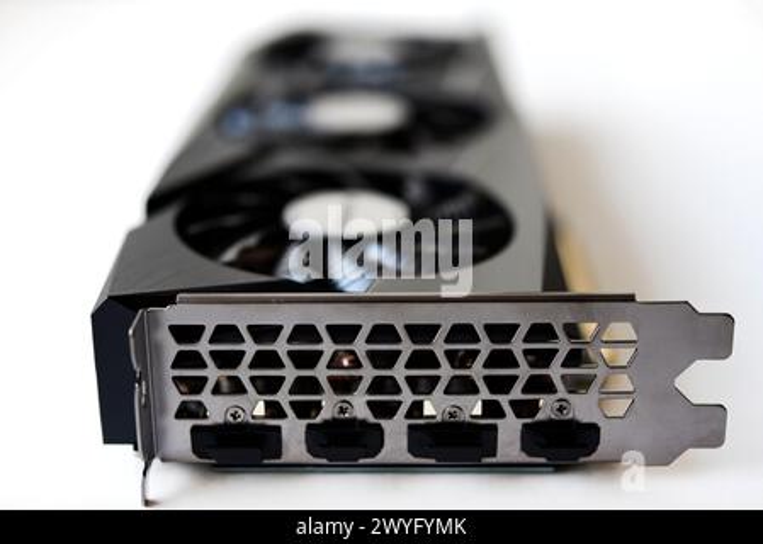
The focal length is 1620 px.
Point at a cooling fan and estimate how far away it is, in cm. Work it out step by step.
Pixel: (347, 192)
Opposite edges: (177, 220), (507, 213)
Apparent size = √((507 - 177)² + (220 - 213)²) = 330 px
True size ≈ 8.2 cm
Distance = focal length × true size / apparent size = 1620 × 8.2 / 330 = 40.3 cm
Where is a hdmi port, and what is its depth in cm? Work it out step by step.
Pixel: (452, 441)
Opposite edges: (408, 441), (497, 442)
Apparent size = √((497 - 408)² + (442 - 441)²) = 89 px
True size ≈ 1.8 cm
Distance = focal length × true size / apparent size = 1620 × 1.8 / 89 = 32.8 cm
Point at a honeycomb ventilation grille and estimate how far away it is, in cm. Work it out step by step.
Pixel: (400, 369)
Opposite edges: (172, 369), (634, 362)
Apparent size = √((634 - 172)² + (369 - 362)²) = 462 px
True size ≈ 9.4 cm
Distance = focal length × true size / apparent size = 1620 × 9.4 / 462 = 33.0 cm
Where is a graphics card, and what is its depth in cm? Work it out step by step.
Pixel: (378, 283)
Opposite edges: (133, 232), (724, 354)
Apparent size = √((724 - 133)² + (354 - 232)²) = 603 px
True size ≈ 12.5 cm
Distance = focal length × true size / apparent size = 1620 × 12.5 / 603 = 33.6 cm
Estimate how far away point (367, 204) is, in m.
0.403
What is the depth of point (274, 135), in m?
0.480
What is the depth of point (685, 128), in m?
0.541
